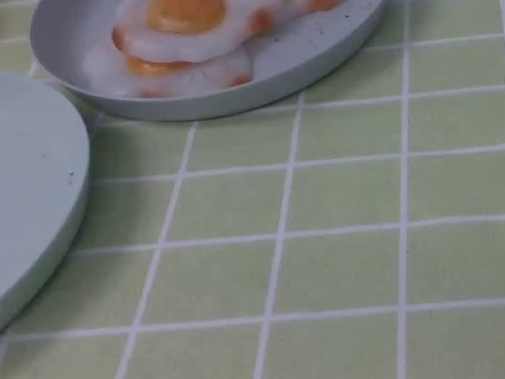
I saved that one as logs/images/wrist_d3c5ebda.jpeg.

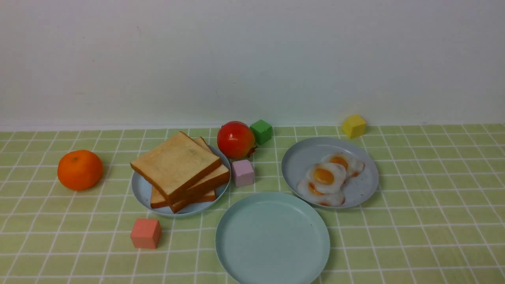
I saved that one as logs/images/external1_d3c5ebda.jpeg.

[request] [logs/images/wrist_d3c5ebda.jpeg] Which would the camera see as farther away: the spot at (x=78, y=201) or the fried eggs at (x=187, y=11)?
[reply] fried eggs at (x=187, y=11)
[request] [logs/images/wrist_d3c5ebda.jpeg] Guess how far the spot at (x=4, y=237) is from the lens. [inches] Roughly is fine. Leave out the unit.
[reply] 14
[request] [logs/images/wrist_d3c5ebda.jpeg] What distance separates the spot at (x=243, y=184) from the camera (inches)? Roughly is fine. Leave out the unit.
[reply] 14
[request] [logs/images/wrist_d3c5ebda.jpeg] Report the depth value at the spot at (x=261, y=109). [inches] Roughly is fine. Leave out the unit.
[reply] 15
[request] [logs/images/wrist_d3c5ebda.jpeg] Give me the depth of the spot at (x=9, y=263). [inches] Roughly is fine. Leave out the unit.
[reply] 14
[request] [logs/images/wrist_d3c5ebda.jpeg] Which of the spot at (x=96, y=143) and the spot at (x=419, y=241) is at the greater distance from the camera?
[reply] spot at (x=96, y=143)
